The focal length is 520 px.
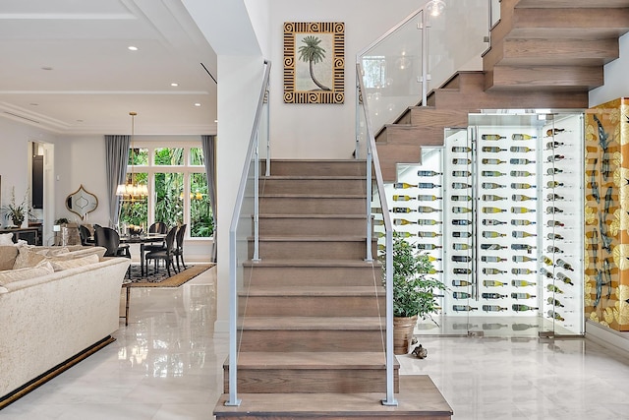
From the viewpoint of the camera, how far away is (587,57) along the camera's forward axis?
15.4ft

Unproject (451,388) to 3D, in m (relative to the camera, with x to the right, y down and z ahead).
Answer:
(0.99, 1.29, 3.79)

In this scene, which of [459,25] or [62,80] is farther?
[62,80]

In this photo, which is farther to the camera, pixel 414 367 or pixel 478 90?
pixel 478 90

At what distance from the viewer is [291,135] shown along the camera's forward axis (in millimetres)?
6652

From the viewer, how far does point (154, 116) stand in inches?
426

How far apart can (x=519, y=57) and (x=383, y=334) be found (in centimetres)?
280

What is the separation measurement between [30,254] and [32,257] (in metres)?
0.10

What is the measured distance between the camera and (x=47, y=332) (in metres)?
3.89

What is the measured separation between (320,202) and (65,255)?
280 centimetres

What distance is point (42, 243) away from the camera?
38.3ft

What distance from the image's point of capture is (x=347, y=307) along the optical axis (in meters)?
3.85

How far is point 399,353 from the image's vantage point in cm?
465

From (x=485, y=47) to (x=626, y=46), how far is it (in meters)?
1.21

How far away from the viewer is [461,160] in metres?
5.54

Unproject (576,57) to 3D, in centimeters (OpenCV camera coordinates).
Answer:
(235, -137, 470)

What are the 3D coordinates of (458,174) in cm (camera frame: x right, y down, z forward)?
(153, -38, 555)

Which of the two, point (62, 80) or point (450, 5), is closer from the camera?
point (450, 5)

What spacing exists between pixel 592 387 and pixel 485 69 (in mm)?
2981

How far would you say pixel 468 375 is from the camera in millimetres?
4086

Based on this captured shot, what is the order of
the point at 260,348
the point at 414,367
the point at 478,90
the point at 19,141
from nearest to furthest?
the point at 260,348
the point at 414,367
the point at 478,90
the point at 19,141

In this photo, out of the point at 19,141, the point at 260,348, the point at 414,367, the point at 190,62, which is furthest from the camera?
the point at 19,141

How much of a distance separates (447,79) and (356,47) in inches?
70.0
